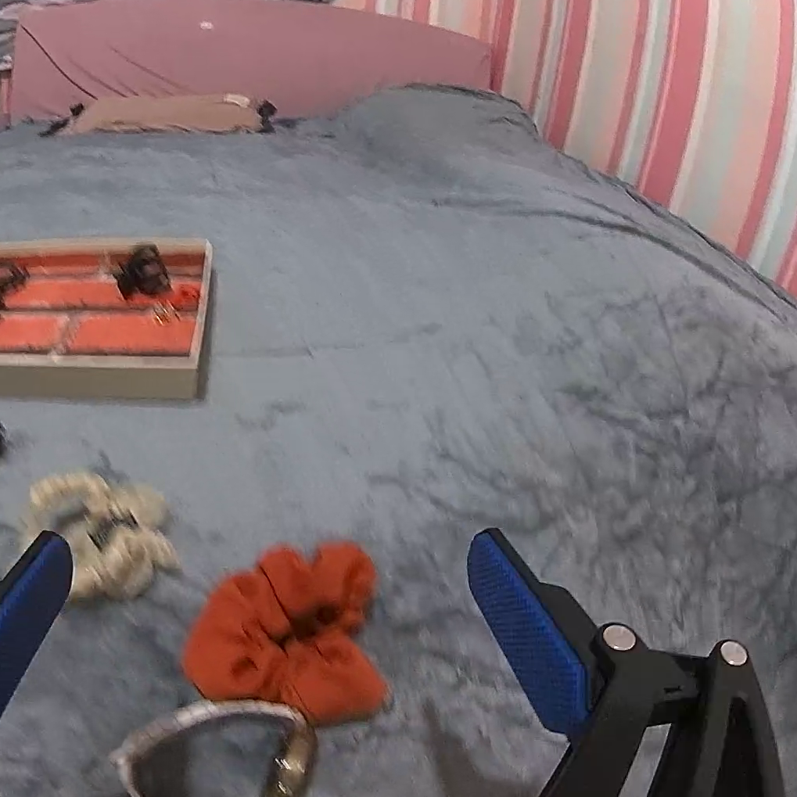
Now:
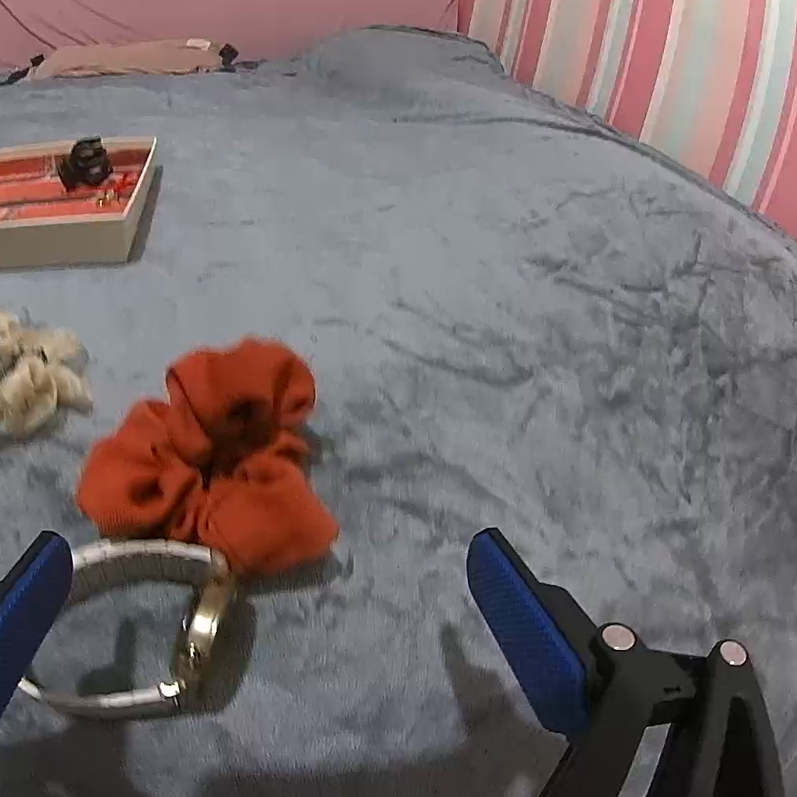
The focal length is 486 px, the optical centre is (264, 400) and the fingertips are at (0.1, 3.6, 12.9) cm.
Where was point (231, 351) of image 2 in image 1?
[312, 557]
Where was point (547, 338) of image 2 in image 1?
[573, 478]
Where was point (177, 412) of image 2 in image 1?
[263, 598]
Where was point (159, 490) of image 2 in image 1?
[254, 668]
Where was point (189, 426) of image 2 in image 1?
[273, 609]
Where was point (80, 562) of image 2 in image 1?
[191, 720]
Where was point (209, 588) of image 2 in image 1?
[295, 740]
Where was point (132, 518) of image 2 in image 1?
[234, 691]
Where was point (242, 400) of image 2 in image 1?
[320, 603]
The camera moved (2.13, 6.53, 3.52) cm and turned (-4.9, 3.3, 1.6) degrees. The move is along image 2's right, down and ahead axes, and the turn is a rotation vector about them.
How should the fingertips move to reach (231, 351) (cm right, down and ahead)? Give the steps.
Same point in image 1: (312, 557)
Lens distortion: small
Without the rotation = (312, 557) rotated by (4.9, -3.3, -1.6) degrees = (287, 511)
Parallax in y = 511 - 351 = 160 px
Pixels from centre = 511 - 400 = 111 px
Depth = (focal length × move down - pixels from centre × move ahead) / parallax = (486 × 6.53 - 111 × 3.52) / 160 = (3173.58 - 390.72) / 160 = 2782.86 / 160 = 17.4 cm
Right of the camera = (x - centre x) × depth / focal length = (231 - 264) × 17.4 / 486 = -1.2 cm
Down from the camera = (y - centre y) × depth / focal length = (351 - 400) × 17.4 / 486 = -1.8 cm
From the fingertips = (right, down, depth) - fingertips = (-1.2, -1.8, 17.4) - (0.1, 3.6, 12.9) = (-1.3, -5.4, 4.5) cm
Would closing now pinch that exact spot? no
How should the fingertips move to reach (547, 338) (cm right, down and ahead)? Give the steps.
Same point in image 1: (573, 478)
Lens distortion: too large to triangulate
Estimated depth ≈ 27.7 cm
Right of the camera ≈ 18.6 cm
Down from the camera ≈ -4.1 cm
From the fingertips = (right, down, depth) - fingertips = (18.6, -4.1, 27.7) - (0.1, 3.6, 12.9) = (18.5, -7.7, 14.8) cm
Would closing now pinch that exact spot? no
